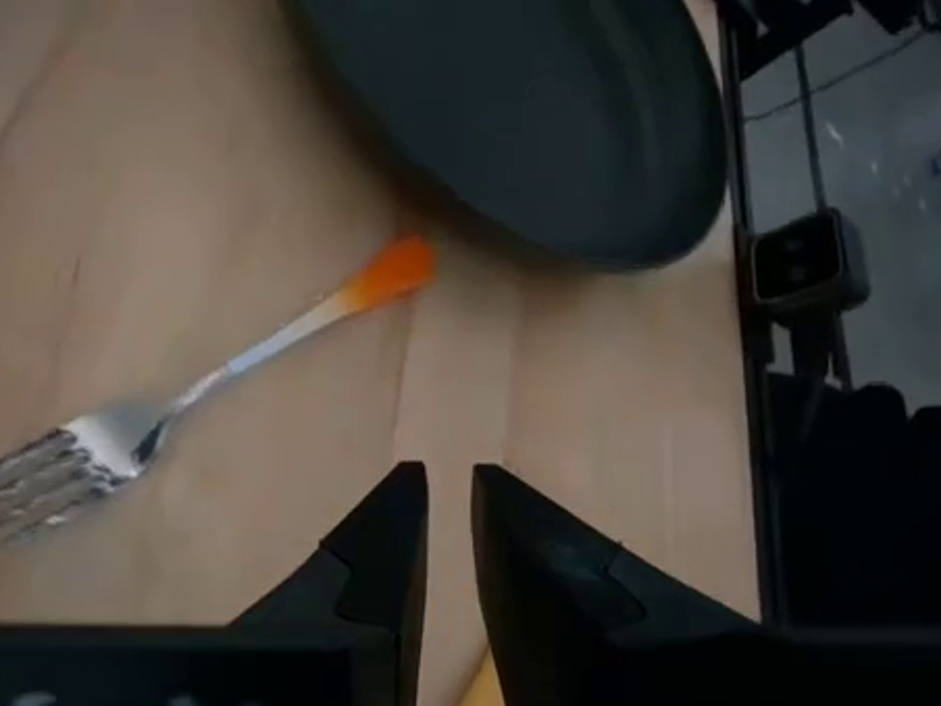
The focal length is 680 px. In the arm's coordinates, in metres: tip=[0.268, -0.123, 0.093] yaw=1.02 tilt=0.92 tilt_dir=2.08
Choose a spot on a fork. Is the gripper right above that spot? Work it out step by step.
Fork: pixel (59, 477)
Where the gripper would land: (232, 576)
Offset right in the image ≈ -0.049 m
Offset up in the image ≈ 0.021 m
Image right, in the arm's axes = (cos(yaw), sin(yaw)) = (cos(1.02), sin(1.02)) = (0.523, 0.852)
Image up, in the arm's axes = (-sin(yaw), cos(yaw)) = (-0.852, 0.523)
Move = offset right × image right + offset up × image up = -0.049 × (0.523, 0.852) + 0.021 × (-0.852, 0.523) = (-0.044, -0.031) m
Goal = tip + move = (0.268, -0.123) + (-0.044, -0.031) = (0.224, -0.154) m
Distance to move = √((-0.044)² + (-0.031)²) = 0.054 m
Lined up (within 0.02 m)? 0.054 ≥ 0.02, so no
